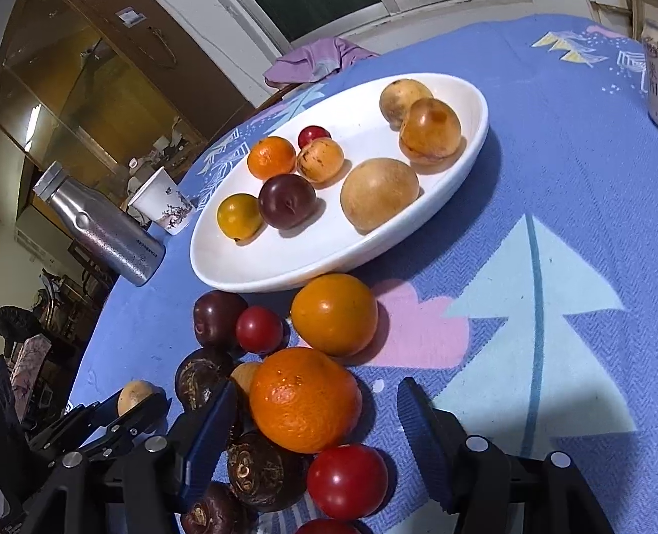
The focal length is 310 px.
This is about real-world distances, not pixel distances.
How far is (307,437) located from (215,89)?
145.4cm

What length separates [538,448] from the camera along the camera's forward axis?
0.251 ft

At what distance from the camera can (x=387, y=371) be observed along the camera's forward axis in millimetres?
129

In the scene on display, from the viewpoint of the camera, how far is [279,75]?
97.2cm

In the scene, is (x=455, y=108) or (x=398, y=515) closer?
(x=398, y=515)

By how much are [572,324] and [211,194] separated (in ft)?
1.448

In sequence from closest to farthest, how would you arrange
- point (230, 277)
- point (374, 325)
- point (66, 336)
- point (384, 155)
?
1. point (374, 325)
2. point (230, 277)
3. point (384, 155)
4. point (66, 336)

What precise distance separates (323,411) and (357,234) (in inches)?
4.35

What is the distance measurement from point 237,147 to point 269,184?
35.3 cm

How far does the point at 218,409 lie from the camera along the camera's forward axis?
91 mm

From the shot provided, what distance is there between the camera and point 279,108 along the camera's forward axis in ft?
1.652

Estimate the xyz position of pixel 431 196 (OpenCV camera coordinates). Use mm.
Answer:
(44, -31, 126)

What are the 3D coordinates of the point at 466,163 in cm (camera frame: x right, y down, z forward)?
(6.4, -5.0, 12.8)

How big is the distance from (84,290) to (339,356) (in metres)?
2.382

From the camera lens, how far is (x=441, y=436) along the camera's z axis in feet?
0.230

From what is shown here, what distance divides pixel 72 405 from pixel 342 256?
0.446 m

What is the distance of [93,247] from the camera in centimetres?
31.2

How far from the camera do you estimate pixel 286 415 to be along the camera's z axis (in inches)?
3.90

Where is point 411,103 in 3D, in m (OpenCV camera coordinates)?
(0.063, -0.127, 0.207)

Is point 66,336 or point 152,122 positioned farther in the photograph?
point 66,336

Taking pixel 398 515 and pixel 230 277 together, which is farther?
pixel 230 277

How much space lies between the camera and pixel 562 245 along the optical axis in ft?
0.386

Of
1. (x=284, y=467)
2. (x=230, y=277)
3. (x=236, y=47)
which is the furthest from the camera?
(x=236, y=47)
